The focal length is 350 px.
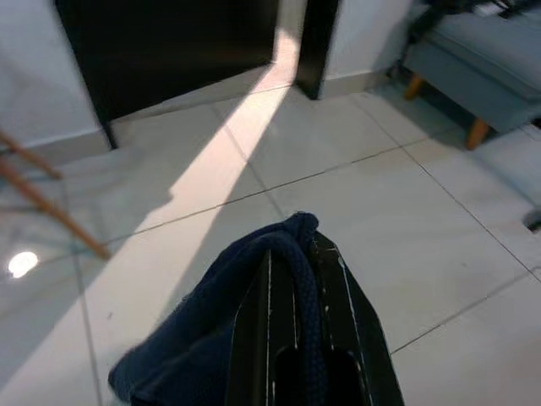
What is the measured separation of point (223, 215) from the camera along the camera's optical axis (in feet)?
3.231

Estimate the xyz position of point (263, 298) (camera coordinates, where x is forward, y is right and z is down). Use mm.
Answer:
(75, -2, 21)

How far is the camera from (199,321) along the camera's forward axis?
0.116 meters

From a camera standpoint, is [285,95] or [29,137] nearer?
[29,137]

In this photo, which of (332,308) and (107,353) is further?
(107,353)

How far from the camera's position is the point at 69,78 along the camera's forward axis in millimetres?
884

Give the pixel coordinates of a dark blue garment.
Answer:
(204, 348)

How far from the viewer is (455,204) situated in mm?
1097

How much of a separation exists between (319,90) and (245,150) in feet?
1.375

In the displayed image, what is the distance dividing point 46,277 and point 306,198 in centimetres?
71.4

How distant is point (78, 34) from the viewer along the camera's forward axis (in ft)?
2.773

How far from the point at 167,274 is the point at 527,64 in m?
1.148

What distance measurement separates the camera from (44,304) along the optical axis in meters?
0.800

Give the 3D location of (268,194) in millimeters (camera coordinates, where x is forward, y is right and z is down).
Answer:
(1047, -18, -22)

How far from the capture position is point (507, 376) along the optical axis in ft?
2.612

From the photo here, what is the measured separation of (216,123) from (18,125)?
22.53 inches

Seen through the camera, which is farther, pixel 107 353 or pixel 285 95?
pixel 285 95

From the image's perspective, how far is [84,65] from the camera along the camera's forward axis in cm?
88.7
